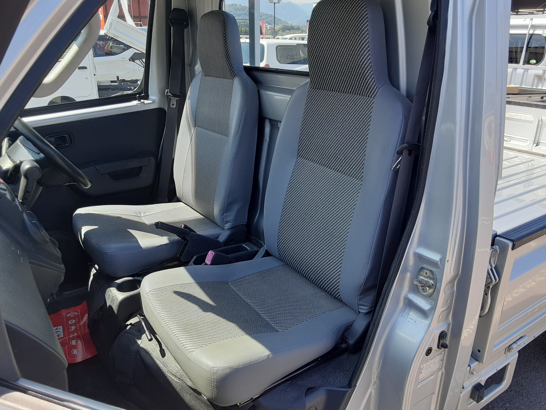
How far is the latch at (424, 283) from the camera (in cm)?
95.0
